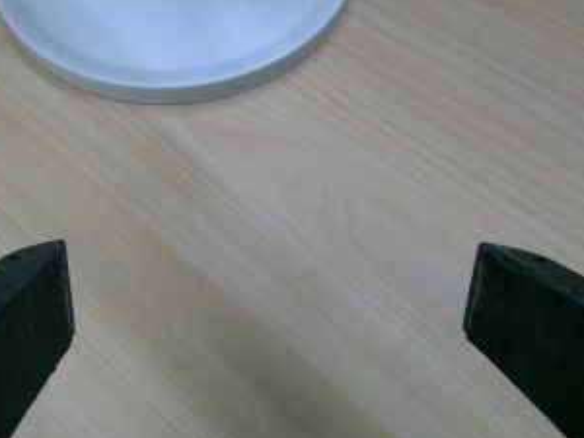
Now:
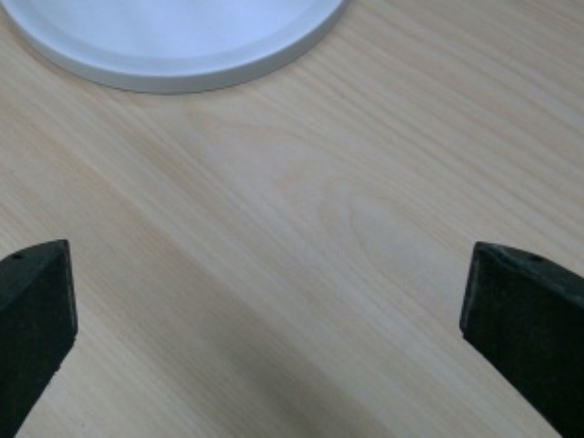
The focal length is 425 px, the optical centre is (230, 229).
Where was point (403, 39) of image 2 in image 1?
[397, 48]
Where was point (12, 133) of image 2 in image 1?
[15, 145]
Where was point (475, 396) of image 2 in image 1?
[475, 397]
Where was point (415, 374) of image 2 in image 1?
[415, 377]
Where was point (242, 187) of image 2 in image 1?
[241, 195]
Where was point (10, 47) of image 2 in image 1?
[12, 61]
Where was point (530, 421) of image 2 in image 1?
[529, 422]
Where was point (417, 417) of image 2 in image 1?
[418, 419]
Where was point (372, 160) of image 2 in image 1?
[369, 166]
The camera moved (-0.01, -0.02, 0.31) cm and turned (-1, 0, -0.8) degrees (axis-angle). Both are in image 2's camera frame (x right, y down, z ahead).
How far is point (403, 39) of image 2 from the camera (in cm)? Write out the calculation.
Same point in image 1: (397, 48)
Lens distortion: small
Without the rotation = (397, 48) rotated by (1, 0, 0.8) degrees = (401, 42)
Shift in y = 42 − 39 = 3 px, too small to triangulate
Depth by eye ≈ 22.0 cm
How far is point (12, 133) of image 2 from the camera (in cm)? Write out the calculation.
Same point in image 1: (15, 145)
Lens distortion: small
Without the rotation = (15, 145) rotated by (1, 0, 0.8) degrees = (15, 134)
Shift in x = 15 − 12 = 3 px, too small to triangulate
Depth by eye ≈ 20.1 cm
